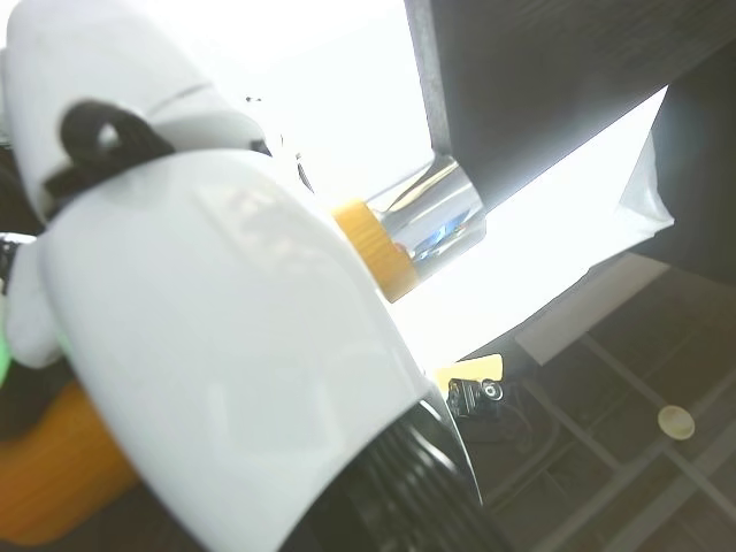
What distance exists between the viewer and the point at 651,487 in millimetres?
1741

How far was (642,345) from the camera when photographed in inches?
82.13

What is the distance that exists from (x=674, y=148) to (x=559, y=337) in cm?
160.9

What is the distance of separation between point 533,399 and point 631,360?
58.6cm

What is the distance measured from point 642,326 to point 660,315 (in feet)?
0.393

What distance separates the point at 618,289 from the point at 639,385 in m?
0.534

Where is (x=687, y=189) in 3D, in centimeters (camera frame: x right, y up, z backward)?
(49.8, 19.7, -60.4)

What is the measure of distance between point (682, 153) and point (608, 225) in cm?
13.8

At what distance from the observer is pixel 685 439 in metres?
1.813

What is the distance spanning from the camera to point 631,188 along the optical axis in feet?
1.863

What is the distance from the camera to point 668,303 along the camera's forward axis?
6.970 feet

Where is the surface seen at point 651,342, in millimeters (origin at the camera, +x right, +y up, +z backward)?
(1503, -182, -2081)

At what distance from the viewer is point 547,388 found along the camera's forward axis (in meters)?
2.130

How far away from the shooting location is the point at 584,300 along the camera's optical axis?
6.801 ft

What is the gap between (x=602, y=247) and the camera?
2.170ft

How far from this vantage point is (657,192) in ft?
1.999

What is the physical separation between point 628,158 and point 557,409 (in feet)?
6.057

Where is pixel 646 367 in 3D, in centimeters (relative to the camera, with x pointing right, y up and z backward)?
(144.3, -31.6, -203.4)
